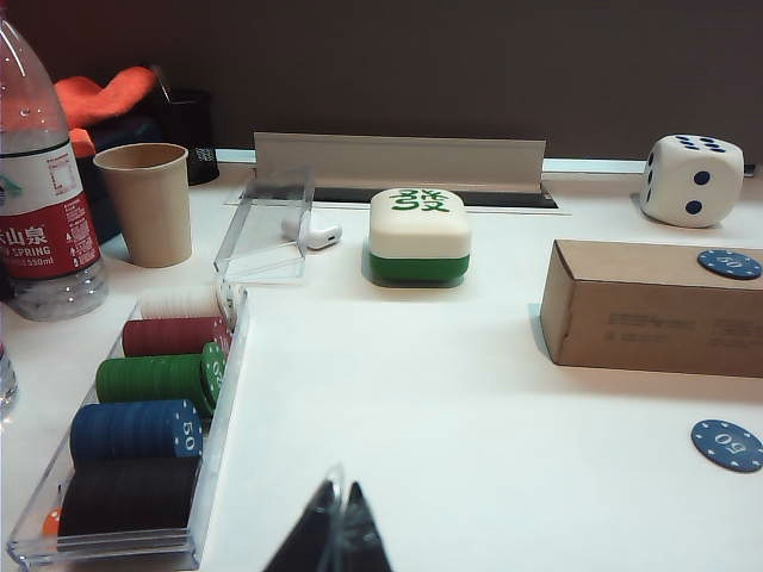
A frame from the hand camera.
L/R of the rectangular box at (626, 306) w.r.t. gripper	right
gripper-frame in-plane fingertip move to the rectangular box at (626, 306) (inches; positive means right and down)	[6.2, 4.0]
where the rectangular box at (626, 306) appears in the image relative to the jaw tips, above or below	above
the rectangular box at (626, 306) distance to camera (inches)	13.7
